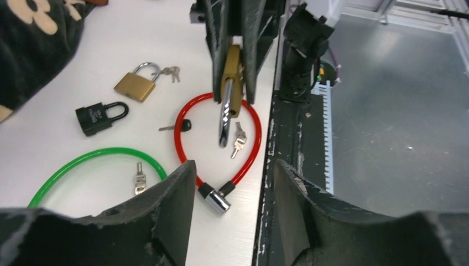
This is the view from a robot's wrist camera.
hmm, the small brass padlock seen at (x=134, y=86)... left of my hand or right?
left
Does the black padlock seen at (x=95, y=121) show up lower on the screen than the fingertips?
no
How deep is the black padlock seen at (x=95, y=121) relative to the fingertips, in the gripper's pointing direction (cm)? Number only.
21.5
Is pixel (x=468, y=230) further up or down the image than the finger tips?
down
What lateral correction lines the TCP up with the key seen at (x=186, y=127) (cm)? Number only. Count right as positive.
-9.7
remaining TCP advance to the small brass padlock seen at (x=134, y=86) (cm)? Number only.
30.9
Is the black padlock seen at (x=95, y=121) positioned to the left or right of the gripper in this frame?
left
